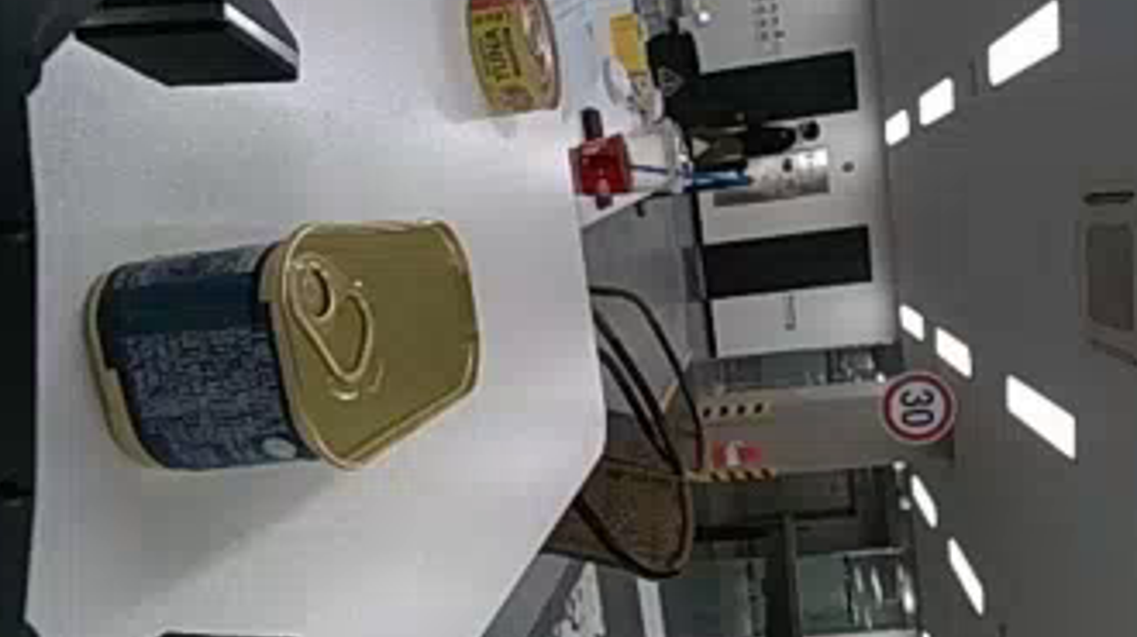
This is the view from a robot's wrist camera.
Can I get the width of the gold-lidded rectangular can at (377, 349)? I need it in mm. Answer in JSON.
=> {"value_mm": 47}
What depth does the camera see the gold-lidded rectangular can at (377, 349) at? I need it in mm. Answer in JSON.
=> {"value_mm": 193}
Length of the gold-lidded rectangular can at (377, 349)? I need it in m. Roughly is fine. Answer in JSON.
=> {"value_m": 0.11}
